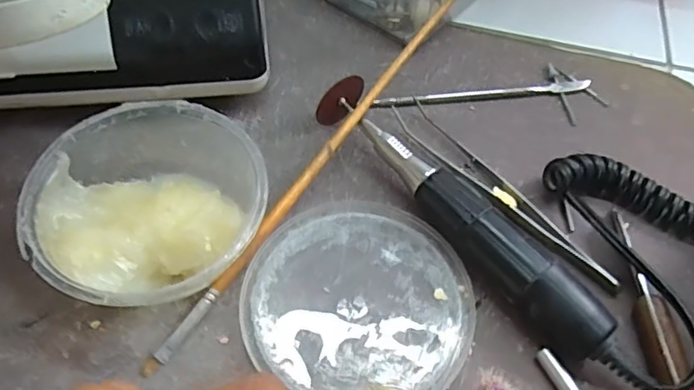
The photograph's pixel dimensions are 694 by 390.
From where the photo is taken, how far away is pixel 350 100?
1.029ft

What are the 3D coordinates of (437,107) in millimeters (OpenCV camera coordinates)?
(53, -51, 333)

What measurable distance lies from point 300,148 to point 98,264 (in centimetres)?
12.2

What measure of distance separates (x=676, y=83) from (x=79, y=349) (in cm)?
36.7

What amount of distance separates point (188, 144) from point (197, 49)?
52 mm

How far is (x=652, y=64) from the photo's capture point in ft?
1.206

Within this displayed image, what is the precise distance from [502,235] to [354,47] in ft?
0.538

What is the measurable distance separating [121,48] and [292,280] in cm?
14.1

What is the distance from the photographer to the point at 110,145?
30.3 centimetres

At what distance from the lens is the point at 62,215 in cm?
25.3

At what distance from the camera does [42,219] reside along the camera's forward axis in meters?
0.246

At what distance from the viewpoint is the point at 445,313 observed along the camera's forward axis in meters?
0.264

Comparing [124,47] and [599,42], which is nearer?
[124,47]

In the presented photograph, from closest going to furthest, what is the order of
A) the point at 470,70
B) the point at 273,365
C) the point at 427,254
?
the point at 273,365 → the point at 427,254 → the point at 470,70

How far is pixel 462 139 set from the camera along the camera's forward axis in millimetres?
323

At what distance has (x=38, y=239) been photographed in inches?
9.42

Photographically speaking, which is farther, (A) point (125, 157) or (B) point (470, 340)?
(A) point (125, 157)

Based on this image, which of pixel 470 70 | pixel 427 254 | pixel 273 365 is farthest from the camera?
pixel 470 70

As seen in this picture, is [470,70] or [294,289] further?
[470,70]

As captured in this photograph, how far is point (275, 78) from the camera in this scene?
0.340 meters

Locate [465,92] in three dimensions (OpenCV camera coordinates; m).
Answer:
(0.071, -0.062, 0.342)

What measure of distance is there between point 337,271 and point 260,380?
0.423ft

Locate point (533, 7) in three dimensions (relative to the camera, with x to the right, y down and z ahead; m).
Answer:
(0.129, -0.130, 0.393)
